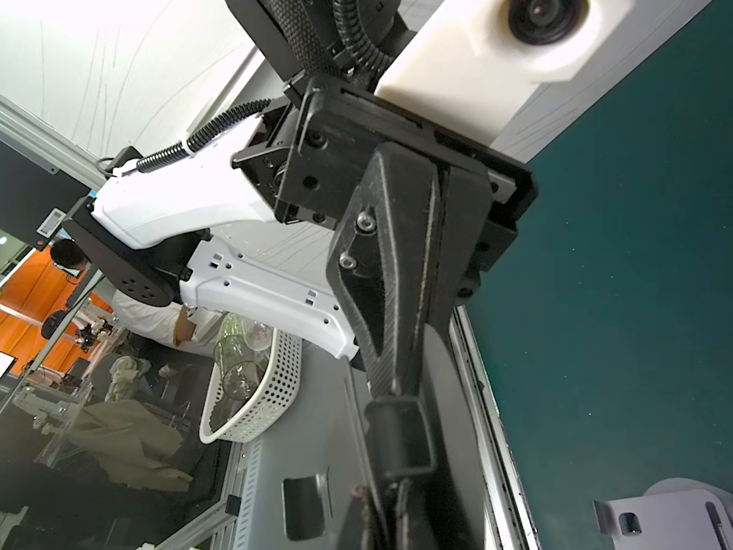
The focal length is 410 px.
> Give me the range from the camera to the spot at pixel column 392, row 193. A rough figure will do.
Around 13 centimetres.
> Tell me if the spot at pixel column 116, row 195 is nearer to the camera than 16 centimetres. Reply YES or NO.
NO.
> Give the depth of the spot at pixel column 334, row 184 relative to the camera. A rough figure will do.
Around 16 centimetres.
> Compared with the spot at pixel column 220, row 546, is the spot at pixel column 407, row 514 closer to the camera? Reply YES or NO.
YES.
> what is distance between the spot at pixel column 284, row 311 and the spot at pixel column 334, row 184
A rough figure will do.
Around 29 centimetres.
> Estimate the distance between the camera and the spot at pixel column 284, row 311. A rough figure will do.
Around 43 centimetres.
